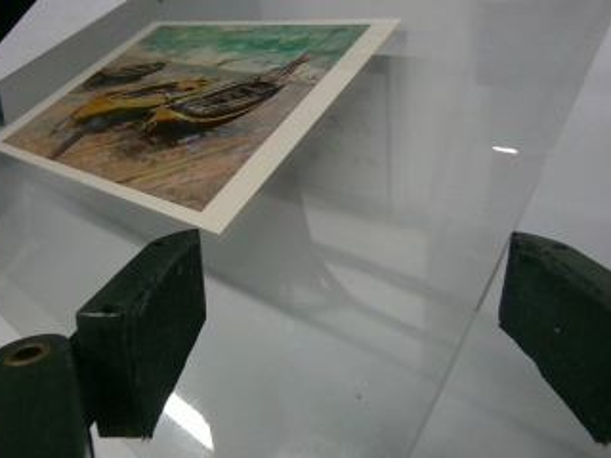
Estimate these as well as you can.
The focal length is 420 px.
> What is the depth value of pixel (104,121)?
0.198 m.
> How far off is pixel (287,317) from whoever took this picture?
0.164 m.
> For pixel (531,258) and pixel (550,31), which is farther from the camera?
Pixel (550,31).
> Where along the depth axis is pixel (293,75), counting from the camera?
0.175 m.
> Depth check: is pixel (585,411) in front of pixel (0,168) from the camera's point of view?
Yes.
